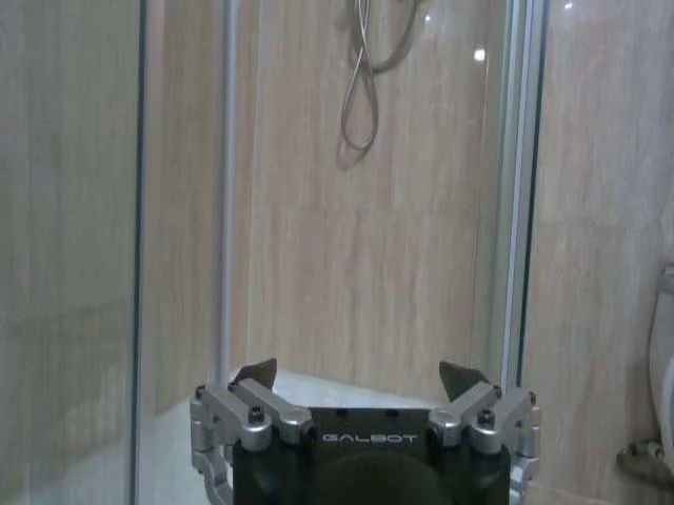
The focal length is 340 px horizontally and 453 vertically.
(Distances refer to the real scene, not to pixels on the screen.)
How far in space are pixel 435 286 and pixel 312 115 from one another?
59.6 centimetres

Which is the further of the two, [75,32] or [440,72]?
[440,72]

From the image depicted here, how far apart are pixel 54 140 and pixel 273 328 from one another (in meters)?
0.751

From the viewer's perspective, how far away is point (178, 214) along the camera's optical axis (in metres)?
0.887

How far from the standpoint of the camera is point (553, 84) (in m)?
0.989

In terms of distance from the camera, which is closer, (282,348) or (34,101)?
(34,101)

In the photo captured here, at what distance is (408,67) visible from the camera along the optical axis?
43.37 inches

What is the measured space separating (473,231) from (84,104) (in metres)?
0.984

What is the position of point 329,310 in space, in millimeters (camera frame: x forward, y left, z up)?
(1162, 40, -133)

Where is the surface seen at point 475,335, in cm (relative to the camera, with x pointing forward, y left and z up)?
(104.6, -40.8, -17.5)

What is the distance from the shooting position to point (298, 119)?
3.921 feet

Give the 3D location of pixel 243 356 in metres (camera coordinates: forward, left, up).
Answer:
(1.217, 0.343, -0.259)

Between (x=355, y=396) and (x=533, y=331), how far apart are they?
548mm

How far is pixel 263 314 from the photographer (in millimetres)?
1226

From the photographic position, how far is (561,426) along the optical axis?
0.982 metres

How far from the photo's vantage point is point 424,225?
3.558 ft

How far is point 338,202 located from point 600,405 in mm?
881

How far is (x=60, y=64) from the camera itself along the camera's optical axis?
1.982 ft

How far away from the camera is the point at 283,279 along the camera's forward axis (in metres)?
1.207

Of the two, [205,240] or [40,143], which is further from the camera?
[205,240]

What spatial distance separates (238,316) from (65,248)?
59.3cm
